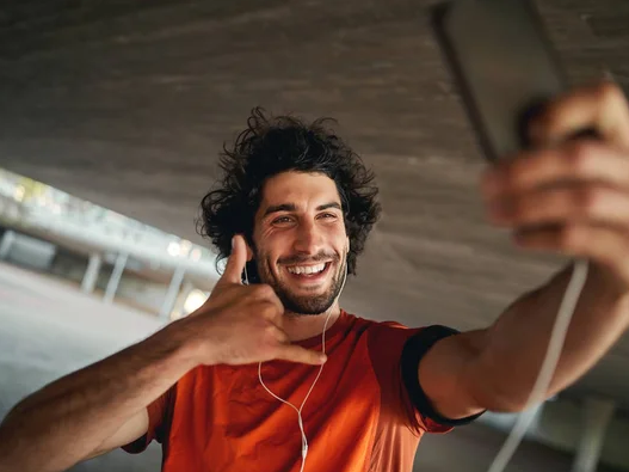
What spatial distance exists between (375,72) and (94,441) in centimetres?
225

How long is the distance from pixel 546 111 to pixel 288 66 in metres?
2.73

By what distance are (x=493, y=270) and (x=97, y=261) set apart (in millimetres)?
20654

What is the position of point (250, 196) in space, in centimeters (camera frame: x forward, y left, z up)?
(209, 28, 17)

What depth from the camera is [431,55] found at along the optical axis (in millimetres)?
2378

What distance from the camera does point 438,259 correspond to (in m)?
5.15

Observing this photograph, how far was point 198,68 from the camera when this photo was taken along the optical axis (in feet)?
11.4

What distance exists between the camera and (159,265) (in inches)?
801

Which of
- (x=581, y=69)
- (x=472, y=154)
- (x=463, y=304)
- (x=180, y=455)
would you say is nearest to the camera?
(x=180, y=455)

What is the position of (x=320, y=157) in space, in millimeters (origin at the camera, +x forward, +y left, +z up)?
(2064, -27, 339)

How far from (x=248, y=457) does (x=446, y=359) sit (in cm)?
56

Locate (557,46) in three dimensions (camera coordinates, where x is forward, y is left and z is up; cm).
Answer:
(196, -101, 79)

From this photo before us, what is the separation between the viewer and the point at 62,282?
22167 mm

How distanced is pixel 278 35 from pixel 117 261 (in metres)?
20.3

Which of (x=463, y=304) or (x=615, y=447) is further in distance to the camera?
(x=615, y=447)

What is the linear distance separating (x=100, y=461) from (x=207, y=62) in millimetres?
3003

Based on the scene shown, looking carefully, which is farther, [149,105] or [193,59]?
[149,105]

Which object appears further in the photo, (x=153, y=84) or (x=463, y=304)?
(x=463, y=304)

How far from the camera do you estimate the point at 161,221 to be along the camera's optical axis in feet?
30.6

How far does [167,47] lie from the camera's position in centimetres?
334

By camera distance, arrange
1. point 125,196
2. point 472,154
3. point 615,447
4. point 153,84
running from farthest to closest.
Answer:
point 615,447 → point 125,196 → point 153,84 → point 472,154

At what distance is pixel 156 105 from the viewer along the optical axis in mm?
4338

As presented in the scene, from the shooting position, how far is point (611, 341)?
69cm
